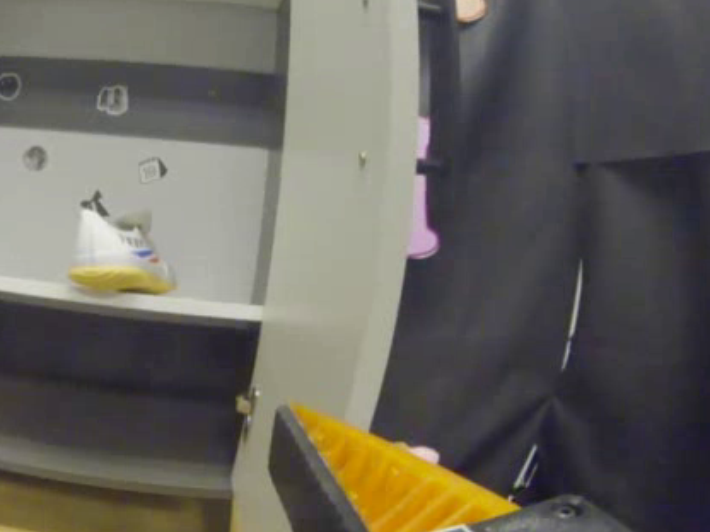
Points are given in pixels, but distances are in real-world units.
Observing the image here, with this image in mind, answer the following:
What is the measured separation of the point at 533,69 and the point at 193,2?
807 mm

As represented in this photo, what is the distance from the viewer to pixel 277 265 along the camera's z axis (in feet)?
1.533

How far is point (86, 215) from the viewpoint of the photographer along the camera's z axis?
1.447ft

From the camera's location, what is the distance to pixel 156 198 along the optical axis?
27.89 inches

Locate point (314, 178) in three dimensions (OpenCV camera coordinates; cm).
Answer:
(-2.7, -7.0, 38.2)

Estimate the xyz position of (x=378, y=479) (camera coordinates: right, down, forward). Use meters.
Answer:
(0.010, 0.057, 0.122)

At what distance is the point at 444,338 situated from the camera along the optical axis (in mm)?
1139

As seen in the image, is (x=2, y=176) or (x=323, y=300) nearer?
(x=323, y=300)

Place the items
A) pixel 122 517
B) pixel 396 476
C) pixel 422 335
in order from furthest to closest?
pixel 422 335, pixel 122 517, pixel 396 476

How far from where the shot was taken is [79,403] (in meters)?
0.600

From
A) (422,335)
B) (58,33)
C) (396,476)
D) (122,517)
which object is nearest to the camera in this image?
(396,476)

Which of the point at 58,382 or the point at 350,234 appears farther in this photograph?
the point at 58,382

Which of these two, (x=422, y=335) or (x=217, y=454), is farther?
(x=422, y=335)

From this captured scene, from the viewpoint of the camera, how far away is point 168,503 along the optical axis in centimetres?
60.4

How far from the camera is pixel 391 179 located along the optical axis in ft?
0.827

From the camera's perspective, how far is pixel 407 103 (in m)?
0.248

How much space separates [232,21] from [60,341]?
0.584 m

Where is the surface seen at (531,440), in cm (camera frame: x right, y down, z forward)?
(47.3, 47.4, 123.4)

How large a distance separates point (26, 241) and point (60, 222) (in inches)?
2.41

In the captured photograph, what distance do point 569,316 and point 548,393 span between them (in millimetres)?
201

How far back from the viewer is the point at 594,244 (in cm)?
114.6

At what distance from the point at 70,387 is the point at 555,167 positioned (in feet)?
3.527

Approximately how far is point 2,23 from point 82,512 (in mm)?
798
